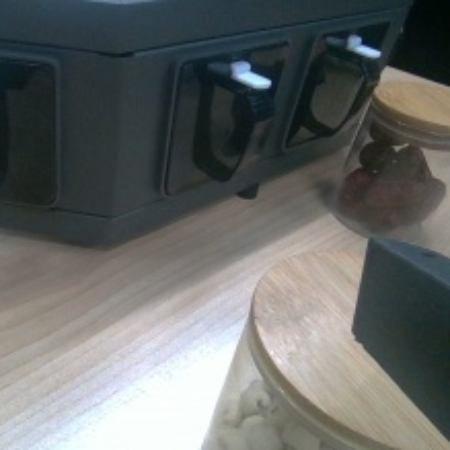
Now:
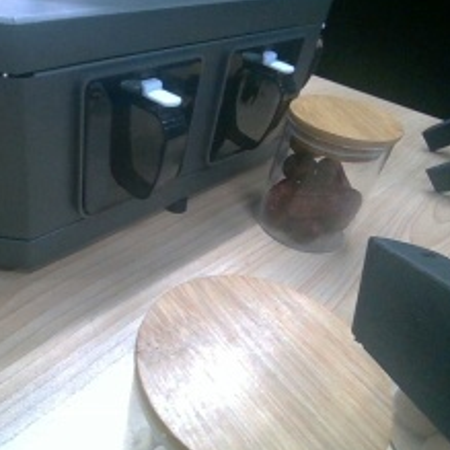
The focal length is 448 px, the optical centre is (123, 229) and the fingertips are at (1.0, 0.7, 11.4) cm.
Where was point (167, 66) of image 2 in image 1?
[256, 49]
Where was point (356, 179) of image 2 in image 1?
[439, 169]
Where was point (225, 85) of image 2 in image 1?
[307, 70]
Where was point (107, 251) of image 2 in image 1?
[183, 233]
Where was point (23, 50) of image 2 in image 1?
[124, 30]
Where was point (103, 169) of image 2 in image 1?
[187, 151]
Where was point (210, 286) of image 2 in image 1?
[317, 261]
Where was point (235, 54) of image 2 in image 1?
[320, 38]
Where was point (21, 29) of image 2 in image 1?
[125, 9]
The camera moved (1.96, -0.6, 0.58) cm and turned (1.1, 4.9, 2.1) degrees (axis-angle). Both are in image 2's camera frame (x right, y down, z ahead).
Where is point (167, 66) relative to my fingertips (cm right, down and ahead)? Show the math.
Same point in image 1: (256, 49)
Lens distortion: small
Without the rotation = (256, 49) rotated by (-1.1, -4.9, -2.1) degrees = (208, 59)
Shift in x = 208 − 167 = 41 px
Pixels from centre = 208 − 123 = 85 px
Depth = (focal length × move right − pixels from centre × move ahead) / shift = (448 × 1.96 − 85 × 0.58) / 41 = (878.08 − 49.3) / 41 = 828.78 / 41 = 20.2 cm
Right of the camera = (x − centre x) × depth / focal length = (167 − 123) × 20.2 / 448 = 2.0 cm
Down from the camera = (y − centre y) × depth / focal length = (66 − 229) × 20.2 / 448 = -7.3 cm
Offset = (right, down, depth) − fingertips = (2.0, -7.3, 20.2) − (1.0, 0.7, 11.4) = (1.0, -8.0, 8.8) cm
Would the fingertips close on that exact spot? no
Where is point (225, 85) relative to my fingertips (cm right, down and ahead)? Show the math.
Same point in image 1: (307, 70)
Lens distortion: small
Without the rotation = (307, 70) rotated by (-1.1, -4.9, -2.1) degrees = (257, 79)
Shift in x = 257 − 225 = 32 px
Pixels from centre = 257 − 123 = 134 px
Depth = (focal length × move right − pixels from centre × move ahead) / shift = (448 × 1.96 − 134 × 0.58) / 32 = (878.08 − 77.72) / 32 = 800.36 / 32 = 25.0 cm
Right of the camera = (x − centre x) × depth / focal length = (225 − 123) × 25.0 / 448 = 5.7 cm
Down from the camera = (y − centre y) × depth / focal length = (85 − 229) × 25.0 / 448 = -8.0 cm
Offset = (right, down, depth) − fingertips = (5.7, -8.0, 25.0) − (1.0, 0.7, 11.4) = (4.7, -8.7, 13.6) cm
Would the fingertips close on that exact spot? no
